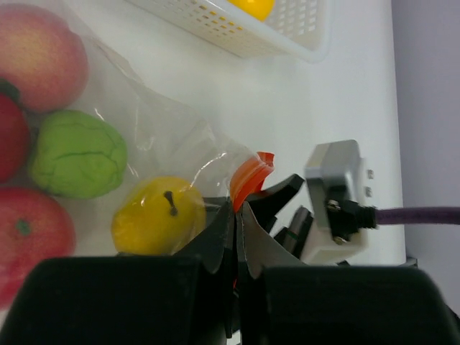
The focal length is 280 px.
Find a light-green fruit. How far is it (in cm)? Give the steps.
Pixel: (79, 154)
Edges: (67, 196), (93, 116)
Span in pixels = √((93 - 67)² + (196 - 116)²) = 84 px
Physical span ≈ 6.5 cm
Depth = focal length · physical span / span in pixels = 280 · 6.5 / 84 = 21.7 cm
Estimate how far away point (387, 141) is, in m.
0.610
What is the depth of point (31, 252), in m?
0.180
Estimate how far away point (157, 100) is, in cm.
29.5
